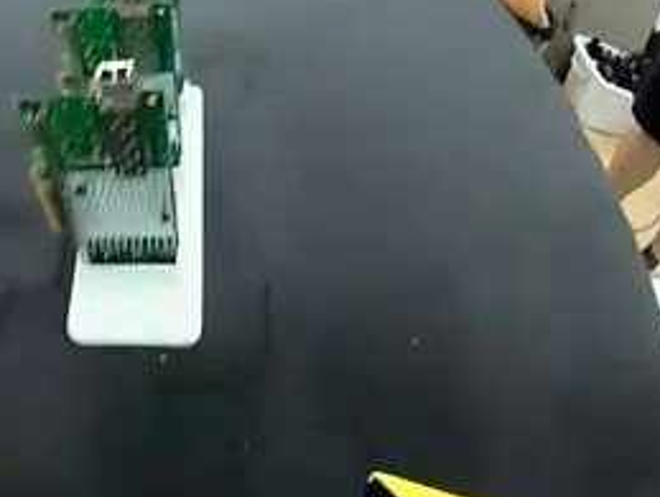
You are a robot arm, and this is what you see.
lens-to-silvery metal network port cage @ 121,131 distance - 20.6 cm
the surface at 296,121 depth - 42.5 cm
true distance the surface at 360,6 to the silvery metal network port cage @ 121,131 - 43.2 cm
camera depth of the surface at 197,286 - 31.8 cm
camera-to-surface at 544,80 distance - 54.4 cm
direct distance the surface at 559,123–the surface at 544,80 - 7.1 cm
